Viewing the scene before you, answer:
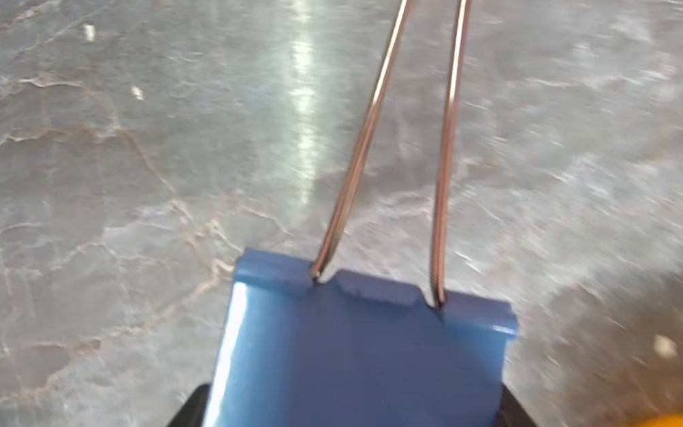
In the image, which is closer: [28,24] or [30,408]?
[28,24]

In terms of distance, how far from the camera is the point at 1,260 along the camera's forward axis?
190 millimetres

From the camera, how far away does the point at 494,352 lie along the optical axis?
86 mm

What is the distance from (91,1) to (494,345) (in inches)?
7.27

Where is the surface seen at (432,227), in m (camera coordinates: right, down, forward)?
(0.037, 0.004, 0.187)

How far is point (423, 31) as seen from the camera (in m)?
0.175

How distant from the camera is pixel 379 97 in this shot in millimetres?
179

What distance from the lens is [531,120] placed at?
180mm

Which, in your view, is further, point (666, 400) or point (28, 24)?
point (666, 400)

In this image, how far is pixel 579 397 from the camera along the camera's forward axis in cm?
19.7

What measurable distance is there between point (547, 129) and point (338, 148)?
0.084m

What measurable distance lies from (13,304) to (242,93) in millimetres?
120

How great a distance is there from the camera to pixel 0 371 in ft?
0.644

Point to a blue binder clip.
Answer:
(358,389)

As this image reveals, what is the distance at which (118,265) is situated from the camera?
190mm

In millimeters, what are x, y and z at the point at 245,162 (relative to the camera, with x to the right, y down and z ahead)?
(-38, -20, 183)

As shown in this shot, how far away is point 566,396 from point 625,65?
0.128m
